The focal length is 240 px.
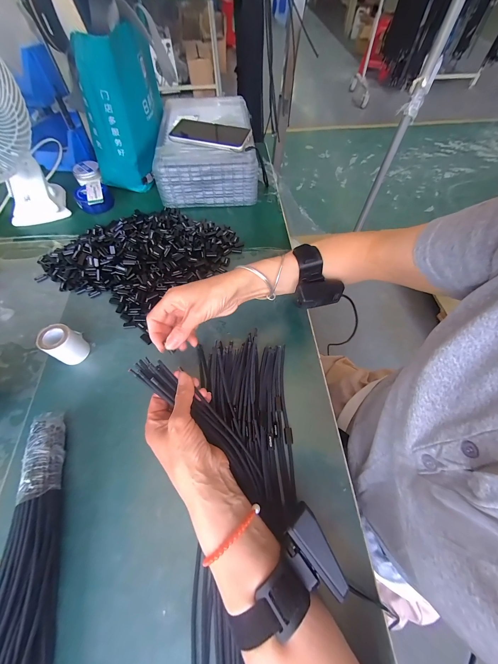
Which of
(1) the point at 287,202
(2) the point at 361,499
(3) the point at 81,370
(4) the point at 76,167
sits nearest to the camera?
(2) the point at 361,499

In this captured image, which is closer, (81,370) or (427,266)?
(427,266)

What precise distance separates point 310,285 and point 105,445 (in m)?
0.341

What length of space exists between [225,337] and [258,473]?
0.193 metres

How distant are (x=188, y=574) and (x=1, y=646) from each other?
16.2 cm

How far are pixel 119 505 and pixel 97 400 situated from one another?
0.133 metres

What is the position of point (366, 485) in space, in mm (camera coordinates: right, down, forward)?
(146, 191, 300)

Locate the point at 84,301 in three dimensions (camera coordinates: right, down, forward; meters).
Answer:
(-0.287, -0.053, 0.421)

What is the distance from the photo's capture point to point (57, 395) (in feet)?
1.094

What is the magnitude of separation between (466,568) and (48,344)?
0.467m

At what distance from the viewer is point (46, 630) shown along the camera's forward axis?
0.739 feet

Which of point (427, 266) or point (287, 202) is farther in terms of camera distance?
point (287, 202)

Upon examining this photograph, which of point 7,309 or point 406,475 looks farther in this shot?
point 7,309

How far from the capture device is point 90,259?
43.3 cm

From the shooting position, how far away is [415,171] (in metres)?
2.113

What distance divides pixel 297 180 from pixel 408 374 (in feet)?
7.248

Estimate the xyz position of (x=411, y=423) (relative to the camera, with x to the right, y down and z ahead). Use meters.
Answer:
(0.153, 0.086, 0.227)

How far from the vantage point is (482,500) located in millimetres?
161

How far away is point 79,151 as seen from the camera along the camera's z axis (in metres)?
0.591

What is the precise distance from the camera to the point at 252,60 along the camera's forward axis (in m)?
0.851

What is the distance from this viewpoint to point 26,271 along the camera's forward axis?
453mm

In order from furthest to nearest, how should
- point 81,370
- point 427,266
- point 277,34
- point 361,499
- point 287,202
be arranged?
point 277,34 > point 287,202 > point 81,370 > point 361,499 > point 427,266

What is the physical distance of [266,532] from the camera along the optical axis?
0.229m
